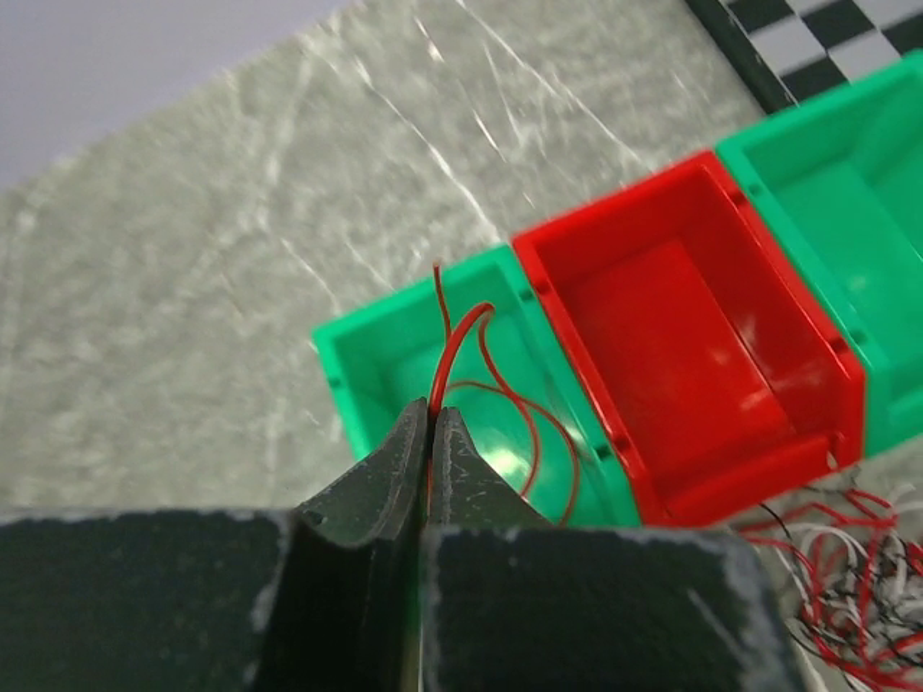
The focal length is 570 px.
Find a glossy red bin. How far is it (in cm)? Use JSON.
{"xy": [723, 381], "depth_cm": 34.3}
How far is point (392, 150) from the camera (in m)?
0.43
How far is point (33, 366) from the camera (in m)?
0.43
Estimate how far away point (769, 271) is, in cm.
28.5
